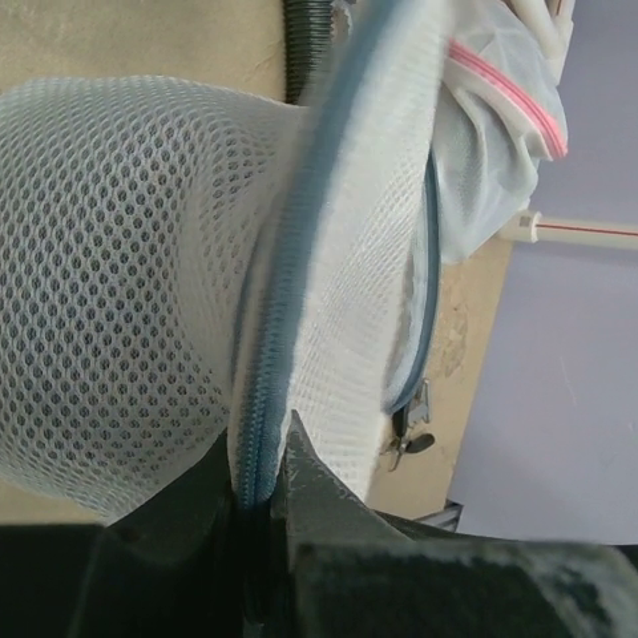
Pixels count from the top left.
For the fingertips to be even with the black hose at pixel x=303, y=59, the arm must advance 9 inches.
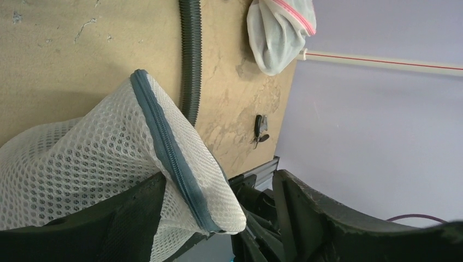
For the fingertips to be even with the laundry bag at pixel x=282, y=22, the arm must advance 12 inches.
